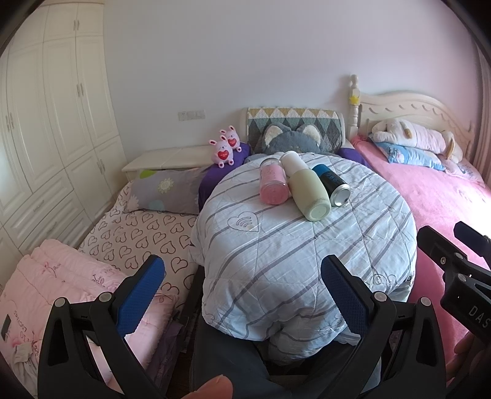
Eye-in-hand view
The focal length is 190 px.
What is the distance between the striped quilt at pixel (261, 255) and the pink cup at pixel (273, 187), measured point to point? Answer in inches. 6.3
Looking at the picture, what's the actual width of the pink cup at pixel (273, 187)? Answer in inches. 2.3
Given the pink cup at pixel (273, 187) and the striped quilt at pixel (261, 255), return the one closer to the camera. striped quilt
